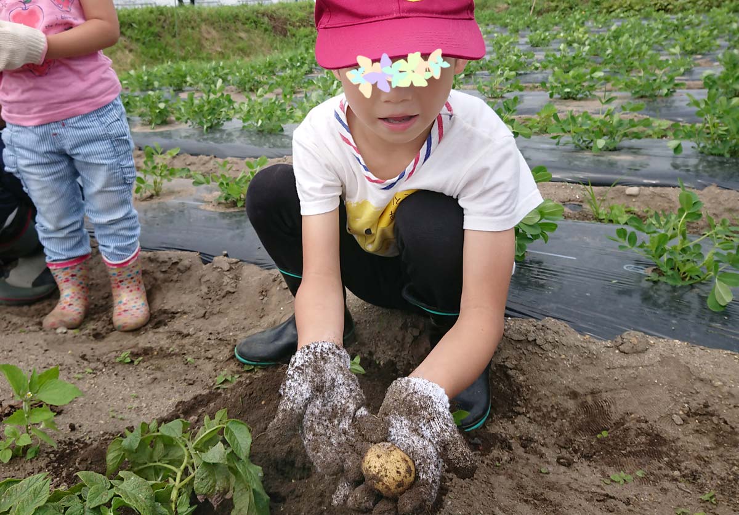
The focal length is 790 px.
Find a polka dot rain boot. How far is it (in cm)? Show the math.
Position in the image: (128, 293)
Endpoints: (125, 259), (132, 330)
Size in pixels = √((132 − 125)² + (330 − 259)²) = 71 px
Actual size ≈ 11.1 cm
Depth = focal length × actual size / size in pixels = 790 × 11.1 / 71 = 123.5 cm
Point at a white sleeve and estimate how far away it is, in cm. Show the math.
Position in the image: (498, 189)
Endpoints: (481, 230), (514, 139)
Size in pixels = √((514 − 481)² + (230 − 139)²) = 97 px
Actual size ≈ 10.6 cm
Depth = focal length × actual size / size in pixels = 790 × 10.6 / 97 = 86.3 cm
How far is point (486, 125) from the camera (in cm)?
88.4
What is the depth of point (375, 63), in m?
0.75
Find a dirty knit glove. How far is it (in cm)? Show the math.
Position in the image: (324, 411)
Endpoints: (310, 344), (341, 503)
Size in pixels = √((341 − 310)² + (503 − 344)²) = 162 px
Actual size ≈ 16.1 cm
Depth = focal length × actual size / size in pixels = 790 × 16.1 / 162 = 78.5 cm
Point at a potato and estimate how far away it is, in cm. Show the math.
Position in the image: (388, 469)
Endpoints: (369, 448), (405, 490)
Size in pixels = √((405 − 369)² + (490 − 448)²) = 55 px
Actual size ≈ 5.0 cm
Depth = focal length × actual size / size in pixels = 790 × 5.0 / 55 = 71.8 cm
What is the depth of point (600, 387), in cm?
99.1
